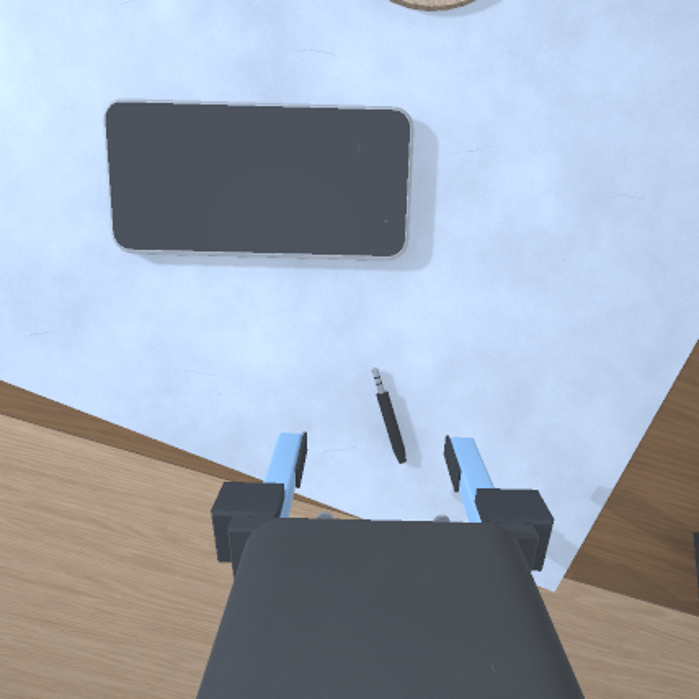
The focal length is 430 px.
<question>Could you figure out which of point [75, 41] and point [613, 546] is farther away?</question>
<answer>point [613, 546]</answer>
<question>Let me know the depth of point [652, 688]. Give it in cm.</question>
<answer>106.5</answer>
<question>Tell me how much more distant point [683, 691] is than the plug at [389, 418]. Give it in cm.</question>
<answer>84.0</answer>
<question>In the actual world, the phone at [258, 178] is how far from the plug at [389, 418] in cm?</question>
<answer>13.7</answer>
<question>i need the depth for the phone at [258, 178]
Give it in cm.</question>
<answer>20.4</answer>
